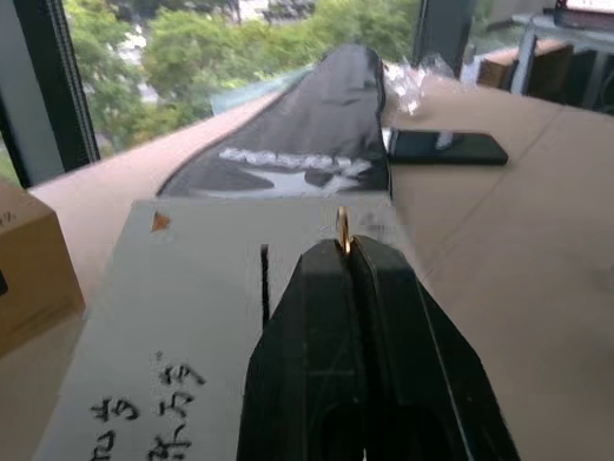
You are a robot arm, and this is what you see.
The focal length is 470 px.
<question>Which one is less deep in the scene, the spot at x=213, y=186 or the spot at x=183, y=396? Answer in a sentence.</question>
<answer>I'd say the spot at x=183, y=396.</answer>
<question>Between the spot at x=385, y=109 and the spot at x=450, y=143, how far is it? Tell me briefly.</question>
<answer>Estimated: 106 mm.</answer>
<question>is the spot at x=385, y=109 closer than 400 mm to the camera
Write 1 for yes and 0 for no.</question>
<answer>0</answer>
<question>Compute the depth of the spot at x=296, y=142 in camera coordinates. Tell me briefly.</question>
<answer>487 mm.</answer>
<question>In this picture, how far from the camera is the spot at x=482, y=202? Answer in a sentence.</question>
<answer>The camera is 489 mm from the spot at x=482, y=202.</answer>
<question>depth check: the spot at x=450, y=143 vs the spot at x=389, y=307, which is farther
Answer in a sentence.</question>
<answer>It's the spot at x=450, y=143.</answer>
